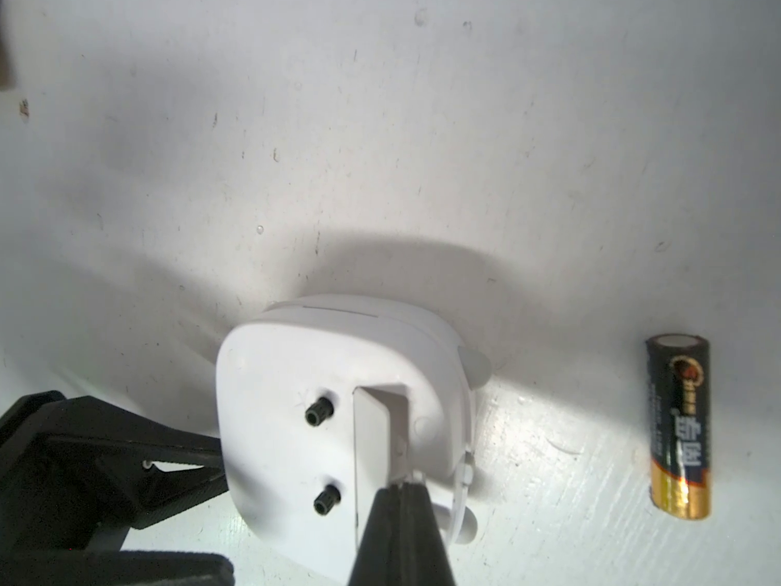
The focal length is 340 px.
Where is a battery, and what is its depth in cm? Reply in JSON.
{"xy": [675, 352], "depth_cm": 9.7}
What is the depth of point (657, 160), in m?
0.096
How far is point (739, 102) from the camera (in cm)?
8.7
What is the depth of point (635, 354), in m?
0.107
